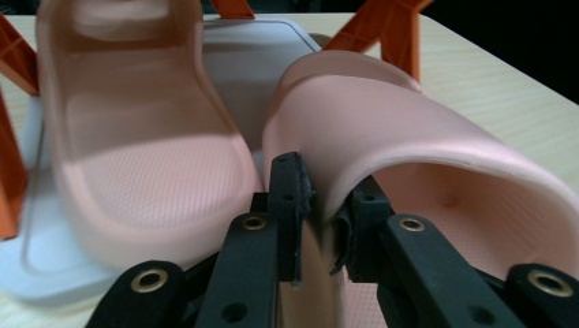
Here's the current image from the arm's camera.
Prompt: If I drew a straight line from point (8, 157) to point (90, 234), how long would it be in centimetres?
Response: Roughly 6.3 cm.

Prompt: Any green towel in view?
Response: No.

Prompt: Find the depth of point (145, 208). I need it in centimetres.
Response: That's 11.8 cm.

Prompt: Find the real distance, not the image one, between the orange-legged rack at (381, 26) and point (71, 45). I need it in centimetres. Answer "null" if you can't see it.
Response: Somewhere around 21.9 cm.

